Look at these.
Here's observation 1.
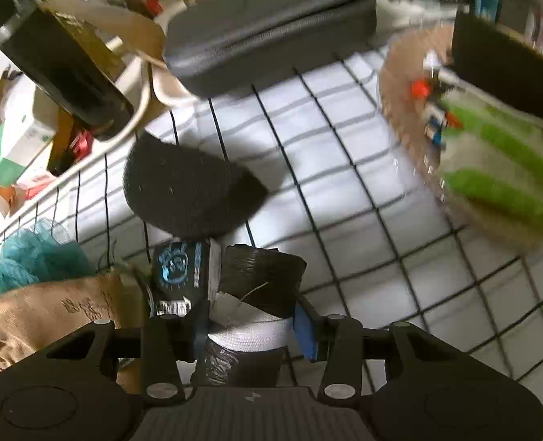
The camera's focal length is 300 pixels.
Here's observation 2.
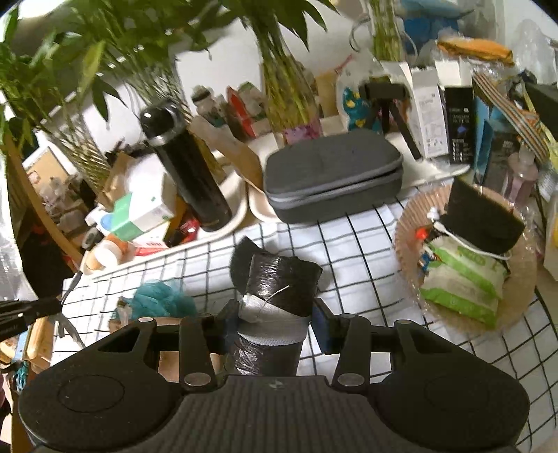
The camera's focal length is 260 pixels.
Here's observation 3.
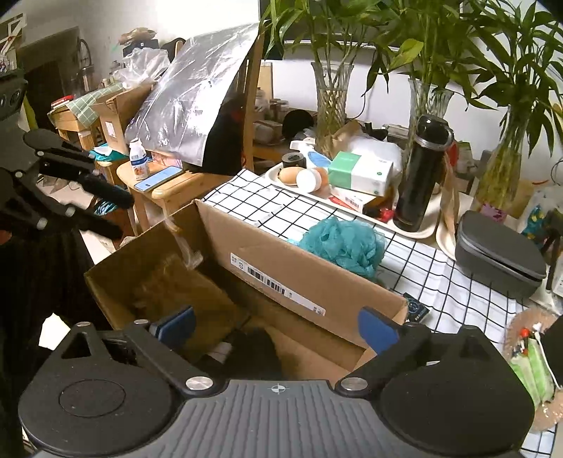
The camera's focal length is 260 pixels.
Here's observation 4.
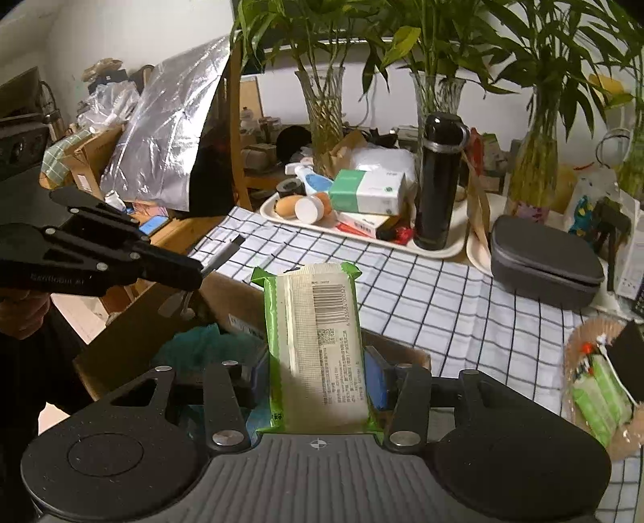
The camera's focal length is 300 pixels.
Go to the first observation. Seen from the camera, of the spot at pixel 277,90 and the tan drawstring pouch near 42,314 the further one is the spot at pixel 277,90.
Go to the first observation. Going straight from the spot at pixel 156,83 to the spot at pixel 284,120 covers 17.7 centimeters.
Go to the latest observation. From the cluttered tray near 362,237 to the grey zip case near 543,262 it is 32.1 centimeters.
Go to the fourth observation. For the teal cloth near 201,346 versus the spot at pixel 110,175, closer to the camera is the teal cloth near 201,346.
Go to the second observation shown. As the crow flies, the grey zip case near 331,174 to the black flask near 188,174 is 21.2 centimeters.
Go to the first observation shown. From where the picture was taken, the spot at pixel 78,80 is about 25.1 centimeters away.
